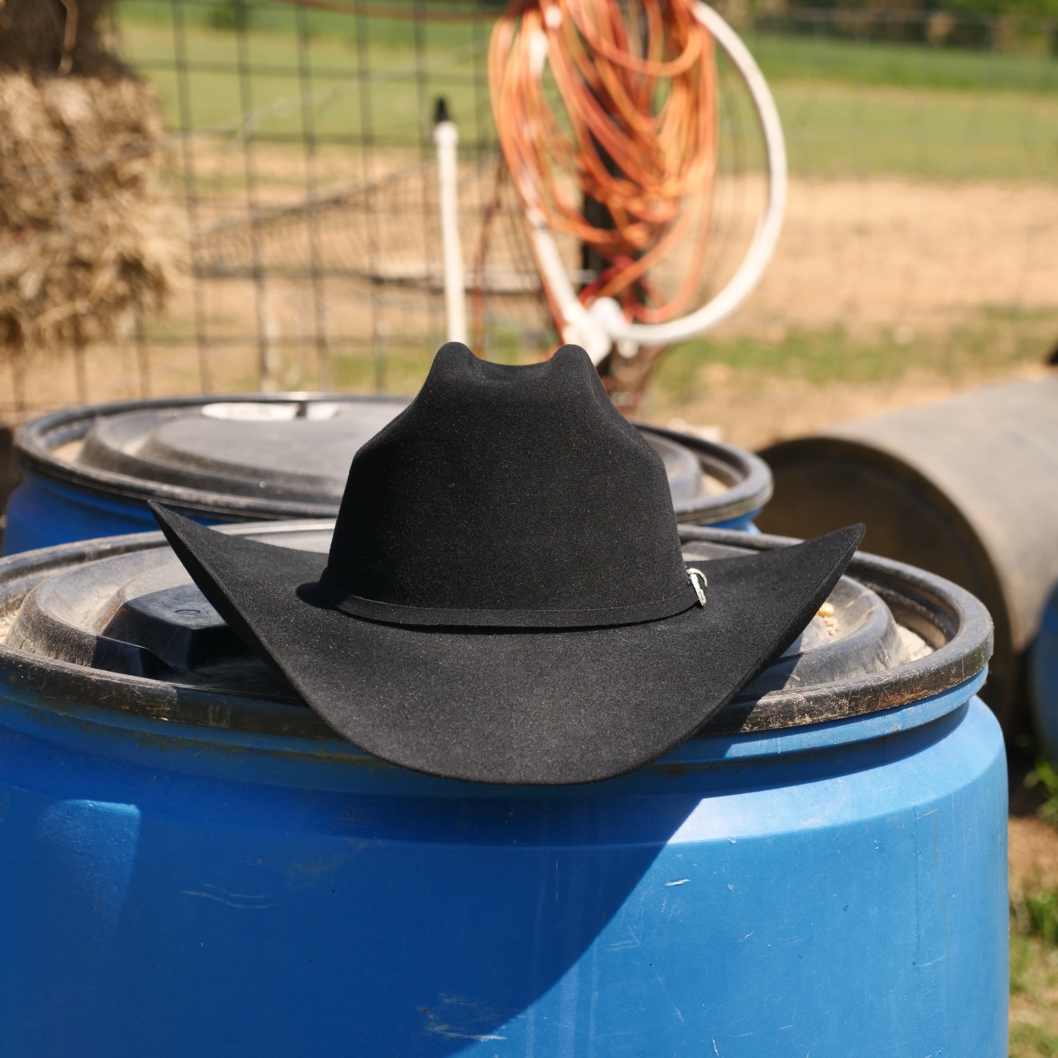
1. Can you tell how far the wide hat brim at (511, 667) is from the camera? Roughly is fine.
That's 1.01 m.
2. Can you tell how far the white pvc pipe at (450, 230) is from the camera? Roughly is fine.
That's 2.19 m.
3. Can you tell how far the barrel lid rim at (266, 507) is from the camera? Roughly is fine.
That's 1.35 m.
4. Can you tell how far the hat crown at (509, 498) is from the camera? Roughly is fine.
That's 1.05 m.
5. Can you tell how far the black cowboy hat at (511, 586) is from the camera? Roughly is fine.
That's 1.04 m.
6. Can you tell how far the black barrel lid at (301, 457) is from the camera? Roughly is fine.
That's 1.47 m.
